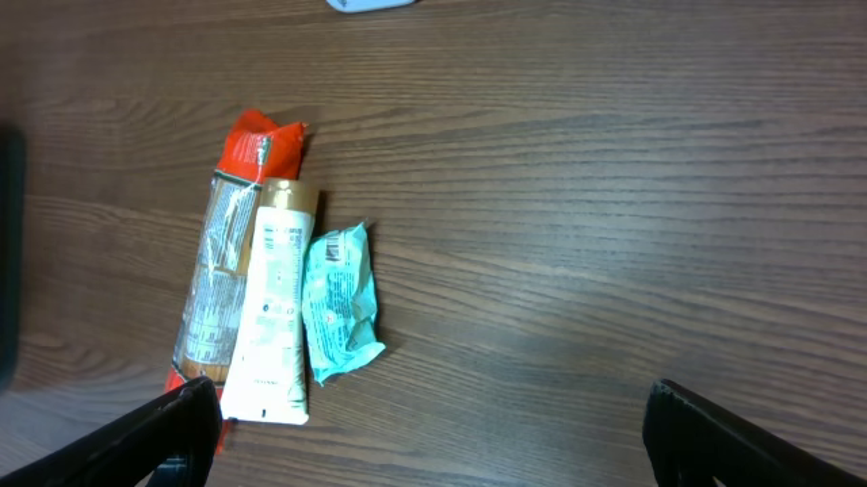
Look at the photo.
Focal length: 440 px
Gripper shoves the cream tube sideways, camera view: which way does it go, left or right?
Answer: Left.
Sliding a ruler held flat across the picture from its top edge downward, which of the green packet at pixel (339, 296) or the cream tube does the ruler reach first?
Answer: The green packet.
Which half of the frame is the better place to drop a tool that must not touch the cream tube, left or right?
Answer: Right.
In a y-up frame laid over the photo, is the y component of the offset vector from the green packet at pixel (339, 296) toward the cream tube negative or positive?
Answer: Negative.
